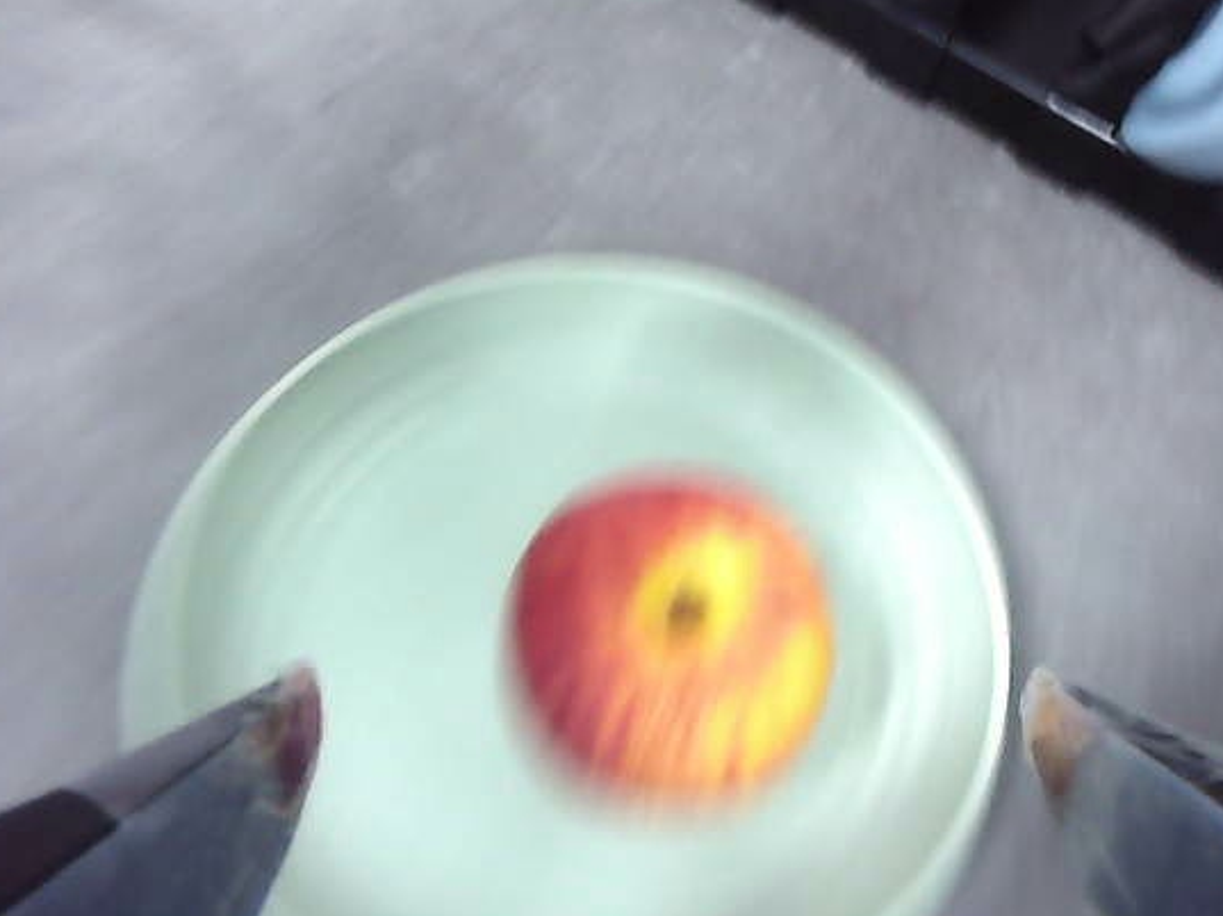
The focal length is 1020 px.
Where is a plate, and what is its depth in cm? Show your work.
Pixel: (463, 903)
Opposite edges: (128, 653), (1005, 653)
Size in the image = 1005 - 128 = 877 px
Actual size ≈ 21.6 cm
Depth = focal length · actual size / size in the image = 1020 · 21.6 / 877 = 25.1 cm
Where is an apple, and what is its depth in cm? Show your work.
Pixel: (670, 607)
Opposite edges: (513, 638), (832, 638)
Size in the image = 832 - 513 = 319 px
Actual size ≈ 6.1 cm
Depth = focal length · actual size / size in the image = 1020 · 6.1 / 319 = 19.5 cm
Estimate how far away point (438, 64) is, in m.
0.334
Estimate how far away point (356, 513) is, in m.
0.274
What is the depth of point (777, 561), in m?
0.198
